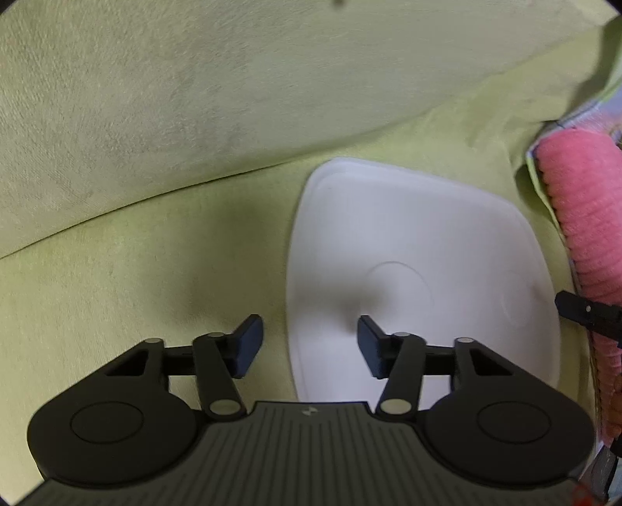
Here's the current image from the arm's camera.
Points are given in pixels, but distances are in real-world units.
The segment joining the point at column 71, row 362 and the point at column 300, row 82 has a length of 0.23 metres.
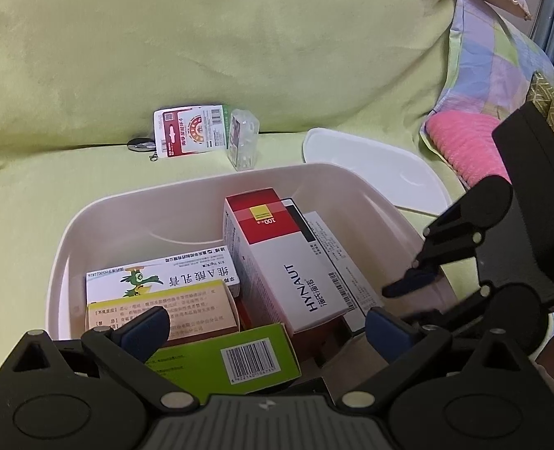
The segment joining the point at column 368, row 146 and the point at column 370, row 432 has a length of 0.62 metres.
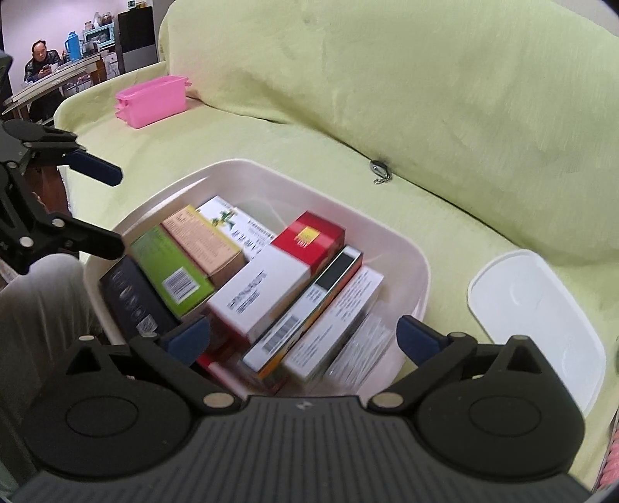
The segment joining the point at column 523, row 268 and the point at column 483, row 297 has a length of 0.12 metres.
